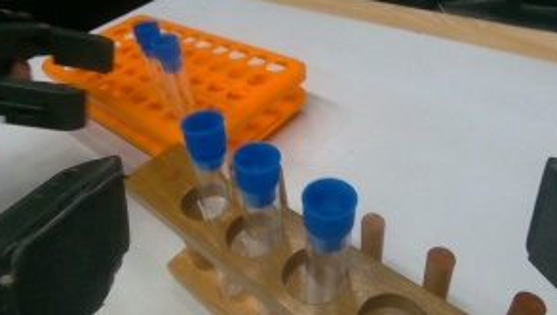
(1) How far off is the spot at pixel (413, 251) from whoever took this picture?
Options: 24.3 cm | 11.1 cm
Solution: 24.3 cm
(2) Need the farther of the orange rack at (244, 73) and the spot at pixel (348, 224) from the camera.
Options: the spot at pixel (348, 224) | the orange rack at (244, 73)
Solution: the orange rack at (244, 73)
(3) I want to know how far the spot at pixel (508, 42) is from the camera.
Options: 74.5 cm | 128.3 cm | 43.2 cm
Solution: 43.2 cm
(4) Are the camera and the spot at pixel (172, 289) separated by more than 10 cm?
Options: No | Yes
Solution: Yes
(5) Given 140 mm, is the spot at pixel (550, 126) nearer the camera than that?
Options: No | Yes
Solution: No
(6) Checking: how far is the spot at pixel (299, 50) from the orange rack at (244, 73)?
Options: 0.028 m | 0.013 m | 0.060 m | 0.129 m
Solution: 0.129 m
